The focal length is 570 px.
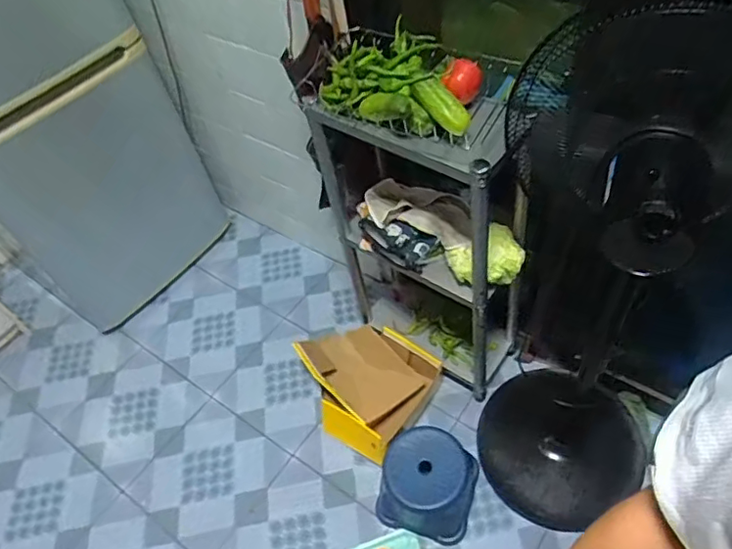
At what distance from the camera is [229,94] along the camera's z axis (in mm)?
1466

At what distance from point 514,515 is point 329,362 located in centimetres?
56.1

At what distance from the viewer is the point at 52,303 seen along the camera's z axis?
70.55 inches

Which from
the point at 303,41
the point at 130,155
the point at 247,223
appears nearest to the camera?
the point at 303,41

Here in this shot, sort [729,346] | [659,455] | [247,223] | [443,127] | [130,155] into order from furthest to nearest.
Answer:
[247,223] → [130,155] → [729,346] → [443,127] → [659,455]

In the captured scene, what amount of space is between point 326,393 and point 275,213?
0.654 metres

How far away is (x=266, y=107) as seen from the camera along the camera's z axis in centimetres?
142.6

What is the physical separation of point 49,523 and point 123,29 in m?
1.183

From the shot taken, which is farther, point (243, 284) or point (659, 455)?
point (243, 284)

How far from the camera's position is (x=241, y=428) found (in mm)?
1470

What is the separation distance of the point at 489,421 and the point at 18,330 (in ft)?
4.537

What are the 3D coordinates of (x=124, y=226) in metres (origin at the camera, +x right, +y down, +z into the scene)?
(-0.708, -0.142, 1.710)

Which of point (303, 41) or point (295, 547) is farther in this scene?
point (295, 547)

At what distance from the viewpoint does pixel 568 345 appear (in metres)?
1.402

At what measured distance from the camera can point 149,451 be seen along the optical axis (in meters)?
1.462

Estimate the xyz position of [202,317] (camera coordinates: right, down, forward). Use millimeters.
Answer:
(-481, 126, 1706)

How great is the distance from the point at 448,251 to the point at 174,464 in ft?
2.861

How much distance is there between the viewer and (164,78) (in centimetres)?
154.1

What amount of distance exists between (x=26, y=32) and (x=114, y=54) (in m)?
0.195

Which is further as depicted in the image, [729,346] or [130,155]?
[130,155]

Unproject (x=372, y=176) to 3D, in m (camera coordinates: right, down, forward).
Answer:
(0.016, -0.230, 1.321)

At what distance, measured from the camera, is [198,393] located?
5.073 ft

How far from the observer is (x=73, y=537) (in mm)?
1361
